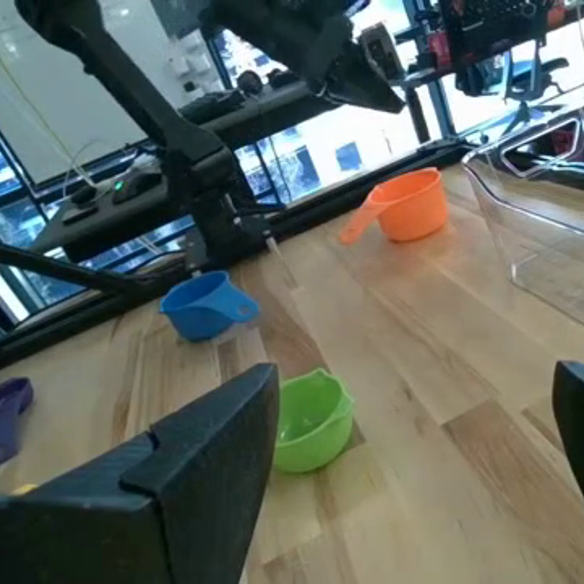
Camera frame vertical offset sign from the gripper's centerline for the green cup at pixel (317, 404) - Down.
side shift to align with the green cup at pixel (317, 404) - Left by 5 cm.
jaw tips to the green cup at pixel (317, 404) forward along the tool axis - 21 cm.
